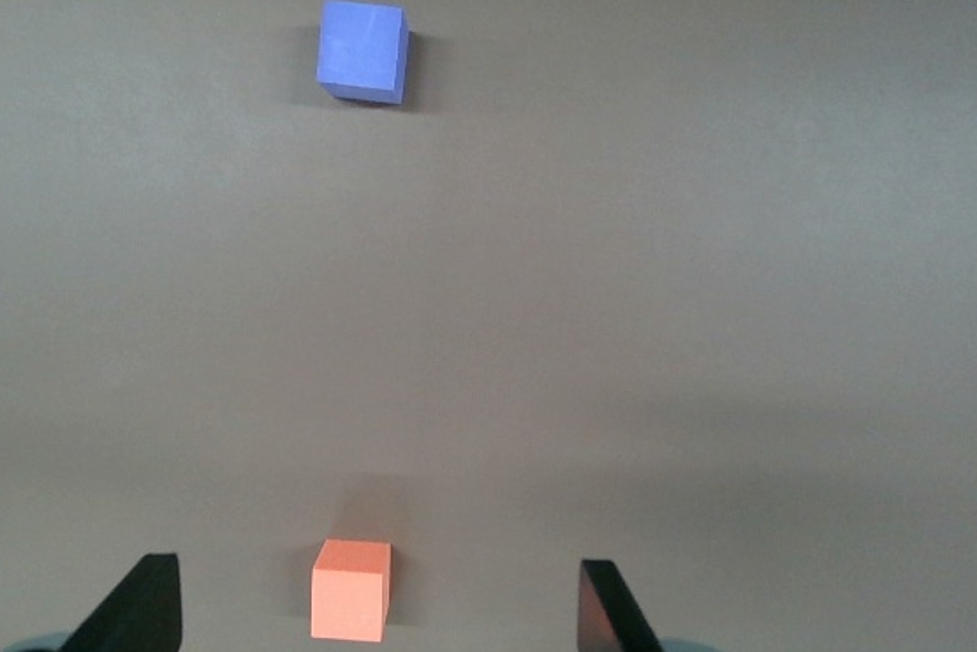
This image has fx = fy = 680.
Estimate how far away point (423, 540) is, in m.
0.62
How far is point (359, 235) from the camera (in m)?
0.58
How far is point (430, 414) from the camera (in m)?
0.60
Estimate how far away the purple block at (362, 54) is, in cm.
49.3
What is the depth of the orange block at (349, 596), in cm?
57.1
